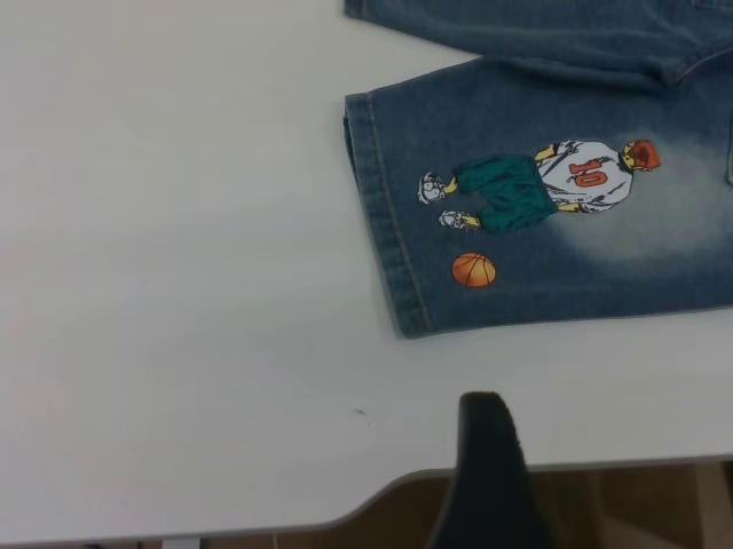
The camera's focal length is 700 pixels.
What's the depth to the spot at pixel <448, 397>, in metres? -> Roughly 0.374 m
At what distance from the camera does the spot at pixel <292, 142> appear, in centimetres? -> Roughly 46.9 cm
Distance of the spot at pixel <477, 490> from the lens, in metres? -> Roughly 0.094 m
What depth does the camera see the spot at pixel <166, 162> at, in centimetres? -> Roughly 46.5 cm
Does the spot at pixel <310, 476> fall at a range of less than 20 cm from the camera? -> Nope
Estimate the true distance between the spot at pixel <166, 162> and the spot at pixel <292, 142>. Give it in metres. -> Roughly 0.084 m
